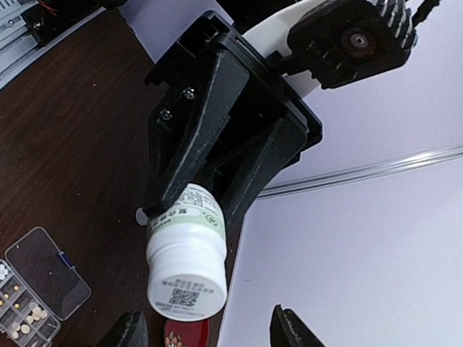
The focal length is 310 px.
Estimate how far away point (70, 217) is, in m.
0.421
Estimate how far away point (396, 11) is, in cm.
8.8
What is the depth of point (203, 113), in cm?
12.4
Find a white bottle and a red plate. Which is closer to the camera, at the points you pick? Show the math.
White bottle: at (186, 252), depth ≈ 9.1 cm
Red plate: at (184, 337), depth ≈ 56.3 cm
Comparison: 9.1 < 56.3
Closer: white bottle
